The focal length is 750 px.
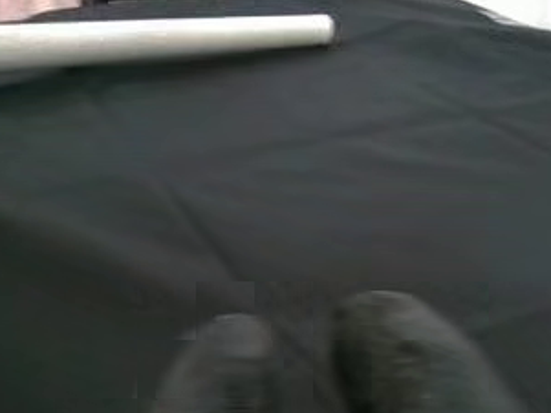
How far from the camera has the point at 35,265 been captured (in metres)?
0.34

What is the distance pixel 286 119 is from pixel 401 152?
0.278 feet

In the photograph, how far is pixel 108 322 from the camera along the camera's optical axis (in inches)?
12.04

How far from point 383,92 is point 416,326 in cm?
49.5

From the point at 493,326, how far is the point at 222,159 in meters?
0.20

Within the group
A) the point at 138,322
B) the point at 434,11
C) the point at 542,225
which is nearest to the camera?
the point at 138,322

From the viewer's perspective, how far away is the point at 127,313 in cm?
31.2

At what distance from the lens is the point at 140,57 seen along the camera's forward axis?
55.8 centimetres

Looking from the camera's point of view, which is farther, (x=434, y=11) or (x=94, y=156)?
(x=434, y=11)

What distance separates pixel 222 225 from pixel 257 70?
9.21 inches

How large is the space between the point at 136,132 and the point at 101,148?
32 millimetres

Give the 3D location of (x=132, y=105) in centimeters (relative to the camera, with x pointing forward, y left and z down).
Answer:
(51.6, 9.9, -6.9)

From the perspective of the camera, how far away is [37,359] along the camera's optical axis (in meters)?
0.28

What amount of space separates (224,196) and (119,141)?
0.09m

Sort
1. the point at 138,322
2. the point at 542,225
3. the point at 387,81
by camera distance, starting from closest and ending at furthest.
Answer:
the point at 138,322
the point at 542,225
the point at 387,81

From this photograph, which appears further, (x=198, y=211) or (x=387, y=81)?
(x=387, y=81)

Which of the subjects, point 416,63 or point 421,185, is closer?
point 421,185

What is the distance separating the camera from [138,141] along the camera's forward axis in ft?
1.53

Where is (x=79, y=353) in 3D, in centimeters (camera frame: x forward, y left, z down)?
(28.5, 7.6, 5.7)

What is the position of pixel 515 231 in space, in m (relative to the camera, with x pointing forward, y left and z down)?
(0.392, -0.125, 0.013)

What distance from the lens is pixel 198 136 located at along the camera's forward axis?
1.572 ft

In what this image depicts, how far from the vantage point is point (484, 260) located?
365 millimetres

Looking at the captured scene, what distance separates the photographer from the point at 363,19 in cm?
73.9
